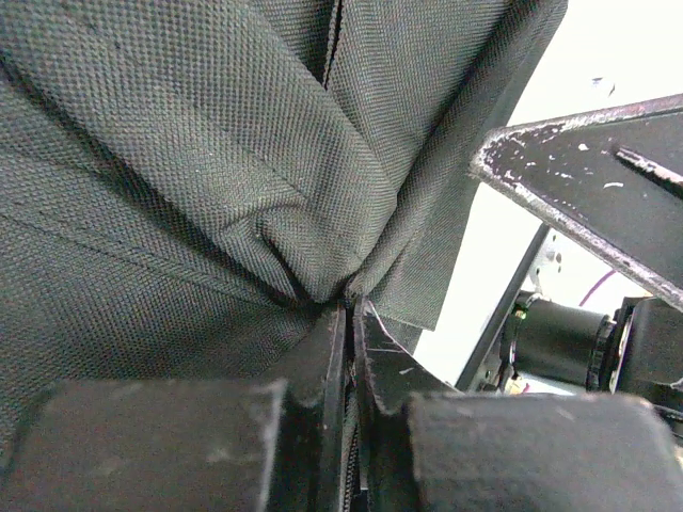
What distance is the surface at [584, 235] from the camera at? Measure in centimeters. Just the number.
10.4
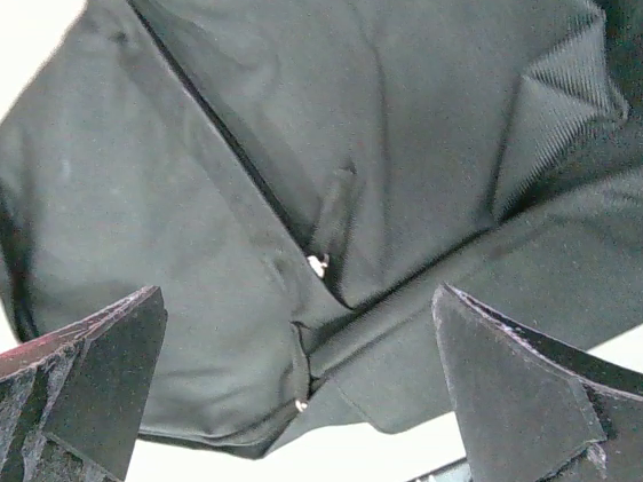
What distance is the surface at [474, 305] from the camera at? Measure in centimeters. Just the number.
12.6
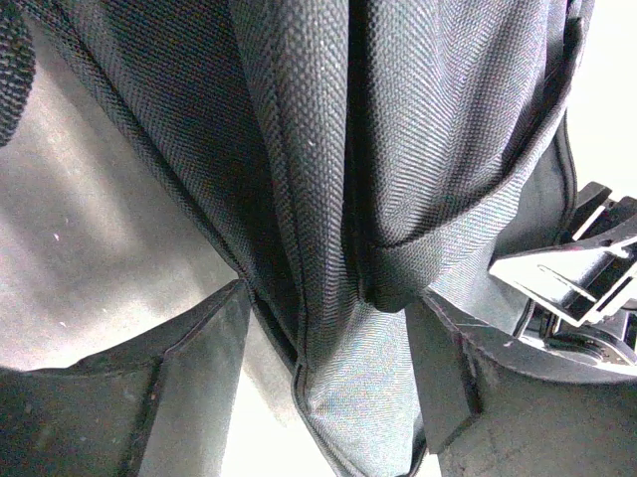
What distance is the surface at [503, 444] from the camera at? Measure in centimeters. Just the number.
6.8
